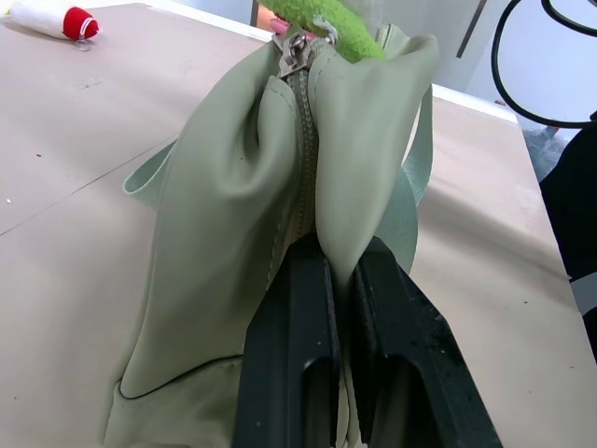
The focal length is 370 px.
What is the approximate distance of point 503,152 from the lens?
0.535m

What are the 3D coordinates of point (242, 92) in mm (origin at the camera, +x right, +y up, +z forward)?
(-16, 35, 99)

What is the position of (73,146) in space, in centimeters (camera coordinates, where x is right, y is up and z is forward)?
(-19.9, 6.6, 31.4)

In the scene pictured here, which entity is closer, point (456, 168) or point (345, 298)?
point (345, 298)

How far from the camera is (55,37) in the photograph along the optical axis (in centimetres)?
49.6

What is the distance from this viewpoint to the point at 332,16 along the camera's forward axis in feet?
0.394

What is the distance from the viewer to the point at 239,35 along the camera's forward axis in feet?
2.376

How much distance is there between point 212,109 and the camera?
0.309 ft

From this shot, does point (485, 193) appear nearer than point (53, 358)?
No

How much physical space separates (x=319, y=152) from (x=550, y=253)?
0.348m

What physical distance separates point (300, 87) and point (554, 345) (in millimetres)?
263

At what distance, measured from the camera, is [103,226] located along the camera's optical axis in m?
0.249

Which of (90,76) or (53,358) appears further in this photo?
(90,76)

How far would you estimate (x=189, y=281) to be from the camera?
0.087 m

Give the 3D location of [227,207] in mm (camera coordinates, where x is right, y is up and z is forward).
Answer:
(-17, 3, 85)

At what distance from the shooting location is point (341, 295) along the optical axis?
0.073 m

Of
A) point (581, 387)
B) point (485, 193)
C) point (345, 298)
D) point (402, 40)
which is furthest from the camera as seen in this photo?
point (485, 193)

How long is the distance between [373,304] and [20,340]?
199 mm

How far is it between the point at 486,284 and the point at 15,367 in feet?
1.000

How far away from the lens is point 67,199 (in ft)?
0.862

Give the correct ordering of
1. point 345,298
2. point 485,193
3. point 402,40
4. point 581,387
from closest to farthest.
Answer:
point 345,298, point 402,40, point 581,387, point 485,193

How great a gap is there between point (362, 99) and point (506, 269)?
0.279m

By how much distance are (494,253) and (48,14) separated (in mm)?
603
